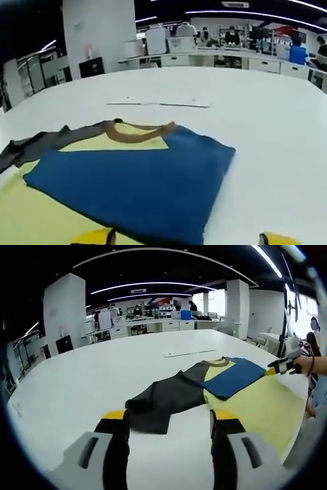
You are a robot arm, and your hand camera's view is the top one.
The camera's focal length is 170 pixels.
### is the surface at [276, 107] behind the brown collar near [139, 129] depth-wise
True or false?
true

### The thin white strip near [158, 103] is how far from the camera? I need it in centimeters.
I'd say 44.3 centimeters.

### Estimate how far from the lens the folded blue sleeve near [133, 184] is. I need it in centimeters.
19.0 centimeters or so.

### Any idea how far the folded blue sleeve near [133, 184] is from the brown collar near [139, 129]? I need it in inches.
It comes to 5.5 inches.

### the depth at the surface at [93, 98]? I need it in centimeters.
Depth: 60.3 centimeters.

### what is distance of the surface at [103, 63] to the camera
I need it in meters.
2.645 meters or so.

